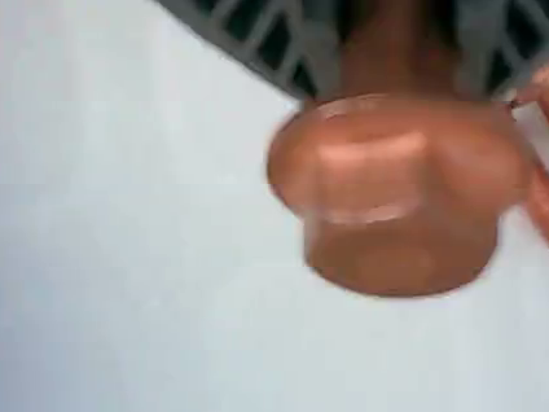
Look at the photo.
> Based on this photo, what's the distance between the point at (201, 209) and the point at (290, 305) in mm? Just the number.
60
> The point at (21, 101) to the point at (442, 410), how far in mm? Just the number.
239
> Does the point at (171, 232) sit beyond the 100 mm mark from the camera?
Yes.
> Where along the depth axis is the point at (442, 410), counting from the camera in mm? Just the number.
281
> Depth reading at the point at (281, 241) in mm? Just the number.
269
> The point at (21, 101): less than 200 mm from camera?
No.
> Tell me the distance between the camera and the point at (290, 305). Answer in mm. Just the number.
272
